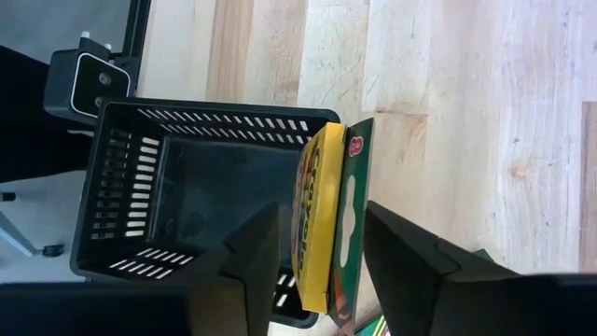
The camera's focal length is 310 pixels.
Only counting the approach direction, the black basket located at 193,162 is forward of the fingertip plane by 126 millimeters.
The TCP must translate sideways to align with the black basket located at 193,162, by 92 millimeters to the left.
